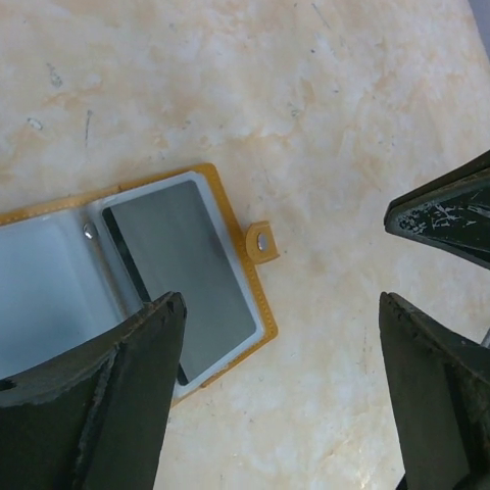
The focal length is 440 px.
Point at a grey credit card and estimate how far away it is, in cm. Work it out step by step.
Pixel: (160, 225)
Edge pixels: (146, 194), (219, 360)
Apparent span = √((219 − 146)² + (360 − 194)²) = 181 px
Actual span ≈ 8.6 cm
Distance = focal length × actual span ÷ apparent span = 440 × 8.6 ÷ 181 = 20.9 cm
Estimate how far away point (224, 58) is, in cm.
26.6
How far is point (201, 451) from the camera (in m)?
0.210
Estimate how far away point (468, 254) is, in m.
0.196
